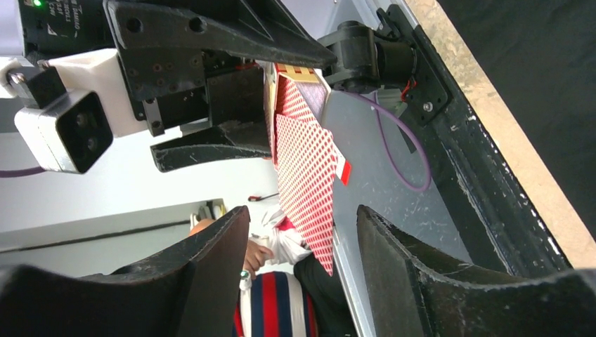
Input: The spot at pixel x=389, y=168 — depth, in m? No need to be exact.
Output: 0.56m.
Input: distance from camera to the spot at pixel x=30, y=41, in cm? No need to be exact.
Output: 21cm.
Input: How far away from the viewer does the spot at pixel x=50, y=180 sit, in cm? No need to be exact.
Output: 237cm.
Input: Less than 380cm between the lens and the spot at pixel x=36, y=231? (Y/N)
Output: Y.
